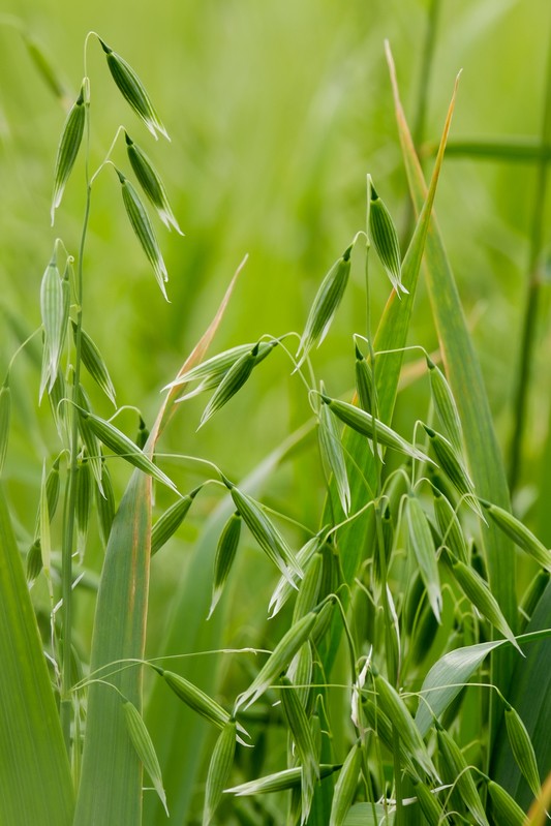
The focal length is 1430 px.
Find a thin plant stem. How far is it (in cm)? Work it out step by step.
Position in the image: (70, 481)
Opposite edges: (65, 744), (86, 119)
Size in the image = √((86 - 65)² + (744 - 119)²) = 625 px
Actual size ≈ 10.5 cm
Depth = focal length · actual size / size in the image = 1430 · 10.5 / 625 = 24.0 cm
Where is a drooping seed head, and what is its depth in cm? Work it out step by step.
Position in the image: (68, 147)
Opposite edges: (52, 224), (85, 79)
Size in the image = √((85 - 52)² + (224 - 79)²) = 149 px
Actual size ≈ 2.5 cm
Depth = focal length · actual size / size in the image = 1430 · 2.5 / 149 = 24.0 cm
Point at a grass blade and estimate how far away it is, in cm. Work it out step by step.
Position in the image: (465, 391)
Opposite edges: (388, 50), (496, 722)
Size in the image = √((496 - 388)² + (722 - 50)²) = 681 px
Actual size ≈ 13.5 cm
Depth = focal length · actual size / size in the image = 1430 · 13.5 / 681 = 28.3 cm
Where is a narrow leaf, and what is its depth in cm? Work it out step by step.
Position in the image: (450, 679)
Opposite edges: (416, 722), (492, 640)
Size in the image = √((492 - 416)² + (722 - 640)²) = 112 px
Actual size ≈ 1.9 cm
Depth = focal length · actual size / size in the image = 1430 · 1.9 / 112 = 24.3 cm
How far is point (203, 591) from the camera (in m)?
0.31
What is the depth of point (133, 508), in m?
0.26
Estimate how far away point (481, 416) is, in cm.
28.5
